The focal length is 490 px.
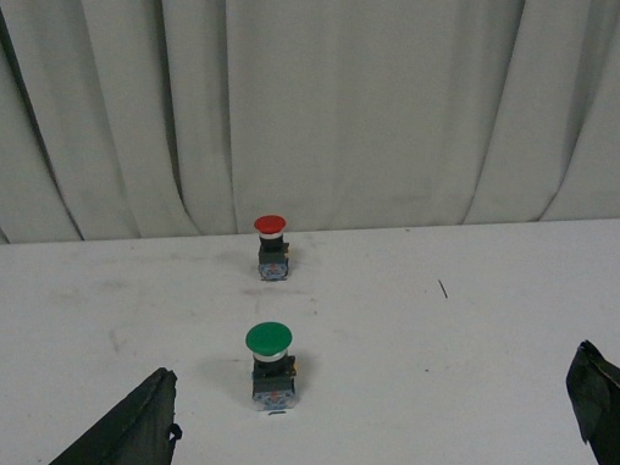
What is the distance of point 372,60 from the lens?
1.913 feet

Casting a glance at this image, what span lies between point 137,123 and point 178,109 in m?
0.054

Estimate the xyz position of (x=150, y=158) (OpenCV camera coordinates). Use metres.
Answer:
(-0.205, -0.096, 0.634)

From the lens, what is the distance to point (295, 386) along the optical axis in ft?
1.468

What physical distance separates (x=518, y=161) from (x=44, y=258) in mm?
668

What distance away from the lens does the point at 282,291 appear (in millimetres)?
587

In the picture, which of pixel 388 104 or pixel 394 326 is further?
pixel 388 104

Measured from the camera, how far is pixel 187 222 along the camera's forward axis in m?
0.704

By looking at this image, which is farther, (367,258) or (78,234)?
(78,234)

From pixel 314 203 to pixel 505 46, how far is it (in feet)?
1.010

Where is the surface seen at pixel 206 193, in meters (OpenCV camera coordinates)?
(-0.142, -0.053, 0.676)

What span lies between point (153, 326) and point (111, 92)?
0.920 ft

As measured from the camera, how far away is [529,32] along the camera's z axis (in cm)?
56.2

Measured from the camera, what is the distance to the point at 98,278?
0.628 meters

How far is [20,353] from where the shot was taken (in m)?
0.504

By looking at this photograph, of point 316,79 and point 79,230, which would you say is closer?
point 316,79

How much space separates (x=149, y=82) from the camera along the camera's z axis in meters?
0.583

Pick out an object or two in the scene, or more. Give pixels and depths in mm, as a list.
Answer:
- green button (270, 366): 393 mm
- red button (270, 244): 587 mm
